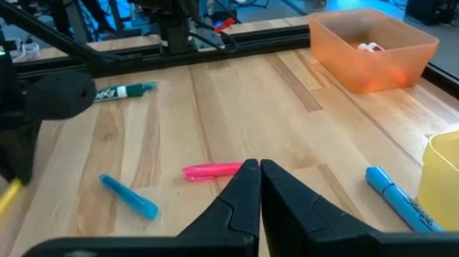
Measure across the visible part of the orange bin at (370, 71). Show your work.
Physical size ≈ 19.0 cm
Edge pixels: (312, 54), (437, 45)
Size in pixels = √((437 - 312)² + (54 - 45)²) = 125 px
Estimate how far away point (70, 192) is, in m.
0.305
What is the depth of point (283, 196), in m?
0.076
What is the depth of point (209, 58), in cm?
54.2
